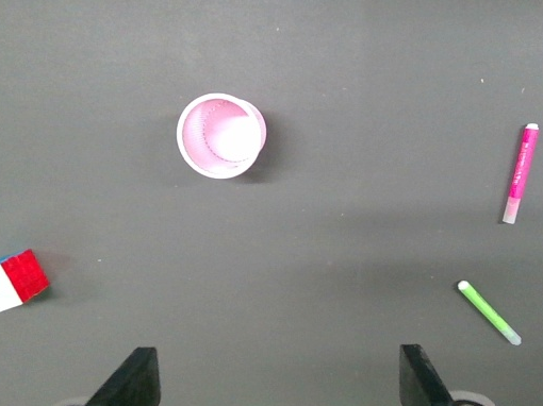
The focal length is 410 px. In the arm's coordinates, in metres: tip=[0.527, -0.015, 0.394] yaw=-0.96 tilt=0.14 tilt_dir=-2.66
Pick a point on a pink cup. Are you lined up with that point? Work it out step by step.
Pink cup: at (221, 128)
Spot straight below the gripper: (304, 196)
Error right in the picture: about -0.103 m
Error up in the picture: about 0.092 m
Picture right, in the arm's axes = (cos(yaw), sin(yaw)) = (cos(-0.96), sin(-0.96)) = (0.574, -0.819)
Picture up, in the arm's axes = (-sin(yaw), cos(yaw)) = (0.819, 0.574)
Move = error right * picture right + error up * picture up = -0.103 * (0.574, -0.819) + 0.092 * (0.819, 0.574) = (0.016, 0.137) m
Target = tip + move = (0.527, -0.015) + (0.016, 0.137) = (0.543, 0.122) m
Length of the move = sqrt(0.016^2 + 0.137^2) = 0.138 m
Lined up (within 0.02 m)? 0.138 >= 0.02, so no
